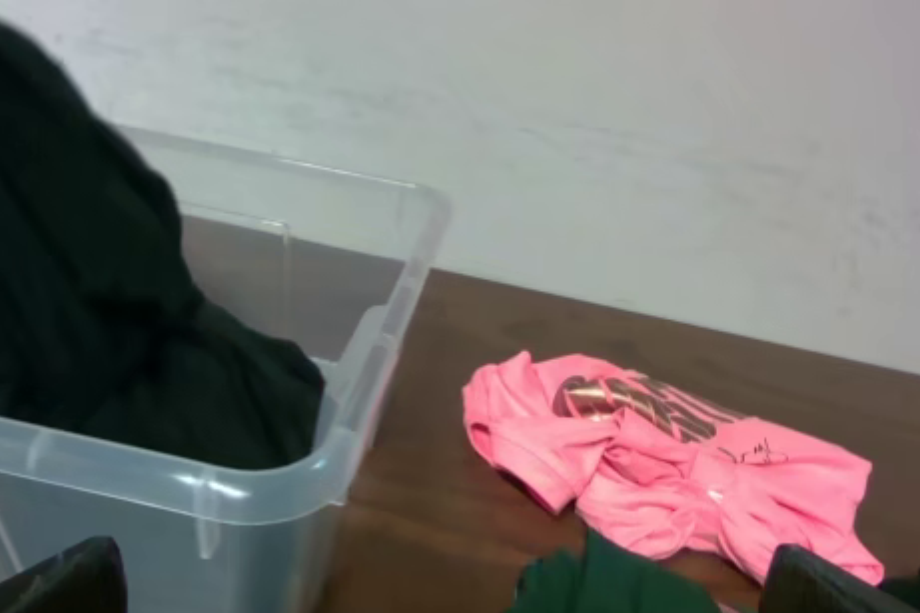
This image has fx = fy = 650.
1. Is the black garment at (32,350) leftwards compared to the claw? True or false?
True
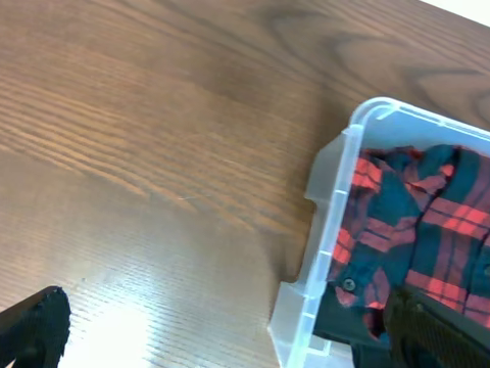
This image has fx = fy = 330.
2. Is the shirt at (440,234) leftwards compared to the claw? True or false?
False
